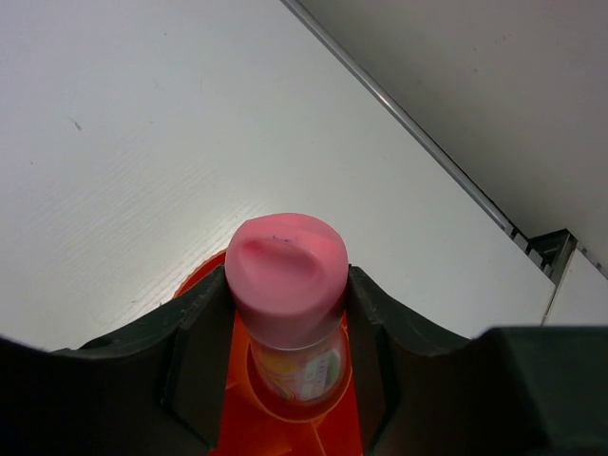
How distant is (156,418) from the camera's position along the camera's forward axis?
0.069m

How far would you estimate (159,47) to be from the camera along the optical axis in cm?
35.6

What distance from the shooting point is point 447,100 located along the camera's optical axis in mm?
471

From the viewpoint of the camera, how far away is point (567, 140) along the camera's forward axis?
0.418 m

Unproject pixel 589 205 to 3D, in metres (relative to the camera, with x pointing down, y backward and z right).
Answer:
(-0.028, -0.451, 0.345)

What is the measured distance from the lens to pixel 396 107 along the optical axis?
1.609ft

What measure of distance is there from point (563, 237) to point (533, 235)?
0.038 metres

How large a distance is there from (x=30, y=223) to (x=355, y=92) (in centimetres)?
34.3

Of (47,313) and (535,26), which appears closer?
(47,313)

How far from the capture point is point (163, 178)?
0.320 meters

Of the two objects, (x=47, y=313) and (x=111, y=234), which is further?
(x=111, y=234)

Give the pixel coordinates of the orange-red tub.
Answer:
[237,380]

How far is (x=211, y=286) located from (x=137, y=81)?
0.295 metres

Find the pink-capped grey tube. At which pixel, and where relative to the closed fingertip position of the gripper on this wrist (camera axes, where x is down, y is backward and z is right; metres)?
[285, 271], offset (-0.004, 0.020, -0.001)

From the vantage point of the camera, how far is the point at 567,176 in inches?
17.47

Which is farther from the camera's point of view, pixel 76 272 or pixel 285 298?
pixel 76 272

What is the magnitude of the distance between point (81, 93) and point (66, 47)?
47 millimetres

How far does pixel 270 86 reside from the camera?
391 millimetres

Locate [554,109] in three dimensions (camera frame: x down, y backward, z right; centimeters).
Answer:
(-13.1, -40.6, 27.2)
